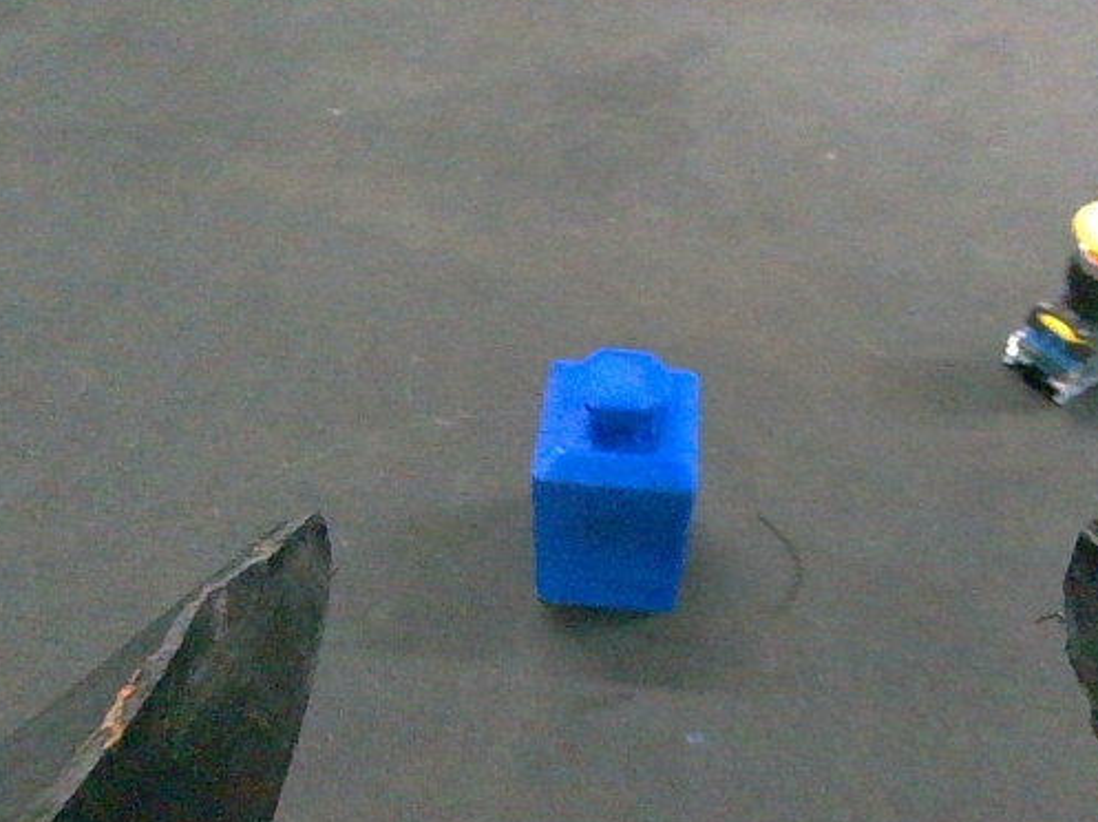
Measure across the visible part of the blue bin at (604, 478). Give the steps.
Actual size ≈ 4.6 cm
Endpoints: (532, 474), (697, 485)
Apparent size = √((697 - 532)² + (485 - 474)²) = 165 px
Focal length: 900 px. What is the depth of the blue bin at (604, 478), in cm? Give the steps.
Distance from the camera = focal length × actual size / apparent size = 900 × 4.6 / 165 = 25.1 cm
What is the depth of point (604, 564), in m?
0.274
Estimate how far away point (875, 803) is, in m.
0.256
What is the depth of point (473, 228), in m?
0.442
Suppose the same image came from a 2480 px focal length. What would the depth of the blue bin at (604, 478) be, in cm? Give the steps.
Distance from the camera = focal length × actual size / apparent size = 2480 × 4.6 / 165 = 69.1 cm
